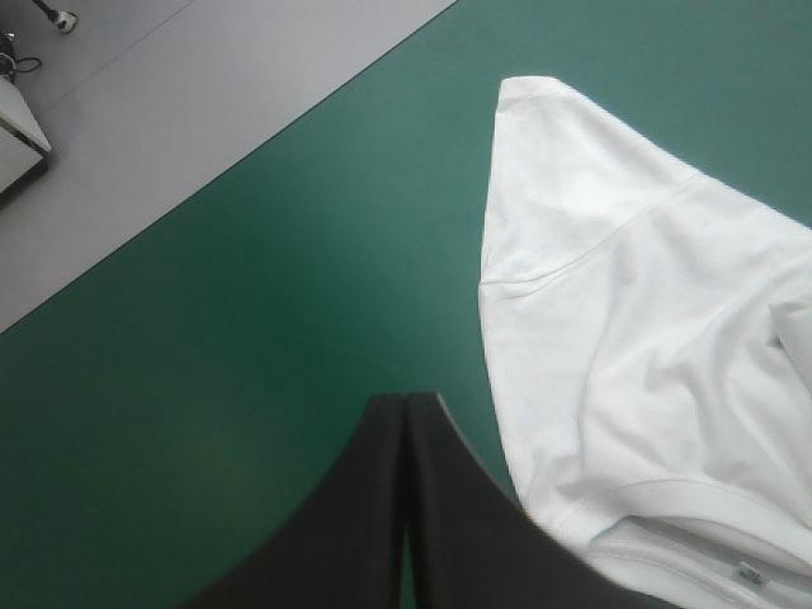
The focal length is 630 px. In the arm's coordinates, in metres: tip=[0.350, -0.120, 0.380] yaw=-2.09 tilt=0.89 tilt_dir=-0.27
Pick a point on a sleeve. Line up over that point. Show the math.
Sleeve: at (546, 140)
Spot straight below the gripper: (561, 549)
Offset right in the image ~ 0.031 m (measured in the arm's xy plane; from this camera angle, the point appears left of the landing spot)
Offset up in the image ~ 0.294 m
Image right, in the arm's axes = (cos(yaw), sin(yaw)) = (cos(-2.09), sin(-2.09)) = (-0.496, -0.868)
Image up, in the arm's axes = (-sin(yaw), cos(yaw)) = (0.868, -0.496)
Move = offset right * image right + offset up * image up = 0.031 * (-0.496, -0.868) + 0.294 * (0.868, -0.496) = (0.240, -0.173) m
Target = tip + move = (0.350, -0.120) + (0.240, -0.173) = (0.590, -0.293) m
Distance to move = sqrt(0.240**2 + (-0.173)**2) = 0.296 m
Already lined up (within 0.02 m)? 0.296 >= 0.02, so no
